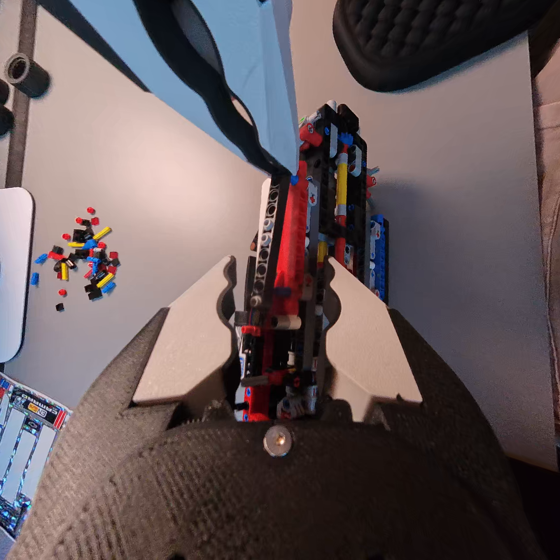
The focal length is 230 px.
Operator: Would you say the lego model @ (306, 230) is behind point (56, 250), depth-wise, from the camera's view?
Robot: Nope.
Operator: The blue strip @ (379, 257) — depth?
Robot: About 0.196 metres.
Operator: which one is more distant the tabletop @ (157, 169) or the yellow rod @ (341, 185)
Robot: The tabletop.
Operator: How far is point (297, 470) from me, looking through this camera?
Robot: About 0.046 metres.
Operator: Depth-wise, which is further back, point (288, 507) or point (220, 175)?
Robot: Point (220, 175).
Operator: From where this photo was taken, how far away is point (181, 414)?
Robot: About 0.061 metres.
